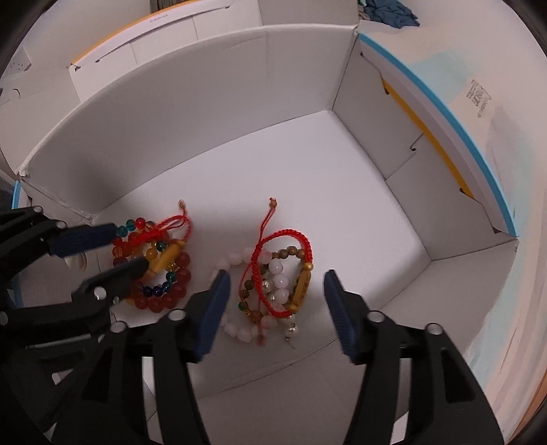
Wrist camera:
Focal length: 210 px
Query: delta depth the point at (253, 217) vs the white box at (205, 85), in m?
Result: 0.055
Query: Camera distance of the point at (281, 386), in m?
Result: 0.120
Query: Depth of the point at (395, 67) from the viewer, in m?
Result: 0.119
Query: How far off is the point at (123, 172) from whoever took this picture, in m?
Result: 0.159
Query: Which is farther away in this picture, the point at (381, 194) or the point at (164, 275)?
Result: point at (381, 194)
